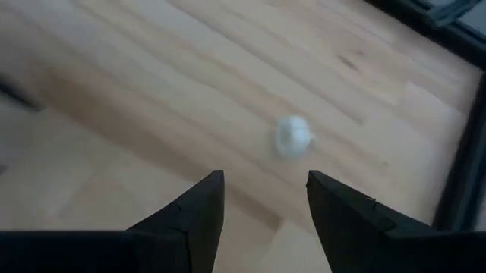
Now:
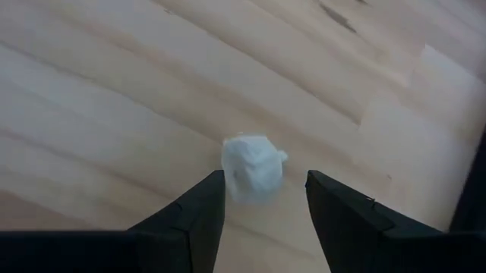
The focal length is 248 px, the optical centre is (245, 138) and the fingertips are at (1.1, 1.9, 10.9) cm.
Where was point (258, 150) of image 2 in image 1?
[297, 127]
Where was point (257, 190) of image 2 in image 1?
[294, 152]
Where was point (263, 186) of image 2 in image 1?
[297, 151]
